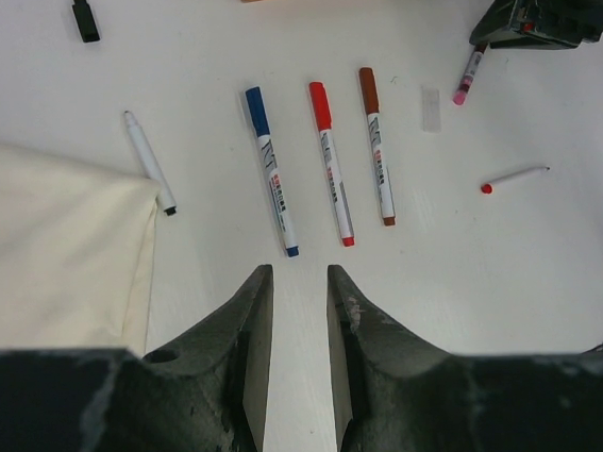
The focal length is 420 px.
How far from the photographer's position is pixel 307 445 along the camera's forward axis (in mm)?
327

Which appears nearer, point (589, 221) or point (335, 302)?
point (335, 302)

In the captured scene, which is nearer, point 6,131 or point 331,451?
point 6,131

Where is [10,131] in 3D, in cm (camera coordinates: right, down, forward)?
(-20.2, -6.6, 28.6)

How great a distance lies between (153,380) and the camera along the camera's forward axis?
0.04m

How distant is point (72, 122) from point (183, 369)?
29.2 centimetres

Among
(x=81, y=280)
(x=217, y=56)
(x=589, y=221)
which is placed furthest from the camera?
(x=589, y=221)

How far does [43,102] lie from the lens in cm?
29.3

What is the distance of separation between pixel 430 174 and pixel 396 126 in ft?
0.18

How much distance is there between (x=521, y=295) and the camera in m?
0.40

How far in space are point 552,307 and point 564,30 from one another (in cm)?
25.6

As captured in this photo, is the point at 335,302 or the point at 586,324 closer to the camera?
the point at 335,302

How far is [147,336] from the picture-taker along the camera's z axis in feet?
0.99

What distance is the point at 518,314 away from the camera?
396mm

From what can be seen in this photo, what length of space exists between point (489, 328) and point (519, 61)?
27.6cm

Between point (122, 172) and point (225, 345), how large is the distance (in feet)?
0.85

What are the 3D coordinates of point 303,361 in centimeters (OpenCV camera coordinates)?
(0.2, 10.7, 33.2)

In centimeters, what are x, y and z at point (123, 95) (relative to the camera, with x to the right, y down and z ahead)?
(-13.4, -9.9, 31.0)

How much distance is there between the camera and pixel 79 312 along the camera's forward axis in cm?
27.6

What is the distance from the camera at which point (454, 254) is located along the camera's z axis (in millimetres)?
381

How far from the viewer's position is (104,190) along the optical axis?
28.6 cm

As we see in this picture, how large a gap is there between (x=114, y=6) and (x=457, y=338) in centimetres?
39.7

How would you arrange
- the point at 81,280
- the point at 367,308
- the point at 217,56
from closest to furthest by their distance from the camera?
the point at 367,308, the point at 81,280, the point at 217,56
